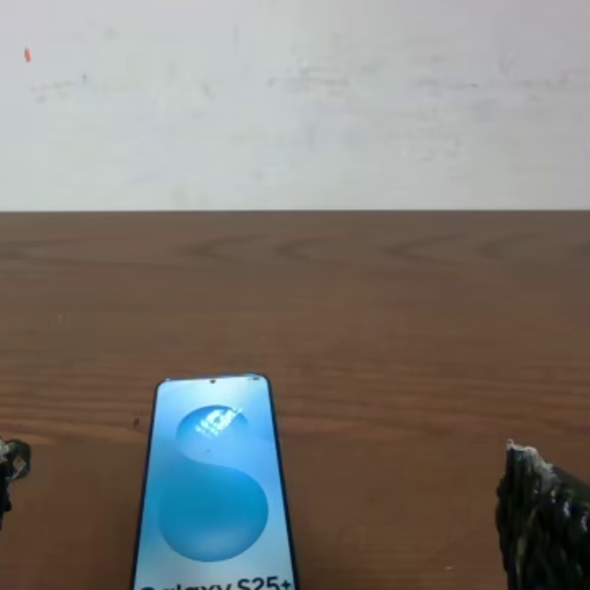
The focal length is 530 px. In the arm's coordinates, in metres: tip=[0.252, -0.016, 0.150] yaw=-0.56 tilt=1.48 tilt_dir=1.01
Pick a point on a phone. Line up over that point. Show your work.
Phone: at (215, 546)
Going straight down, the gripper lands: below the image
Error right in the image ≈ -0.020 m
Error up in the image ≈ 0.091 m
Image right, in the arm's axes = (cos(yaw), sin(yaw)) = (cos(-0.56), sin(-0.56)) = (0.847, -0.531)
Image up, in the arm's axes = (-sin(yaw), cos(yaw)) = (0.531, 0.847)
Move = error right × image right + error up × image up = -0.020 × (0.847, -0.531) + 0.091 × (0.531, 0.847) = (0.031, 0.088) m
Target = tip + move = (0.252, -0.016) + (0.031, 0.088) = (0.283, 0.072) m
Distance to move = √(0.031² + 0.088²) = 0.093 m
Already lined up (within 0.02 m)? 0.093 ≥ 0.02, so no
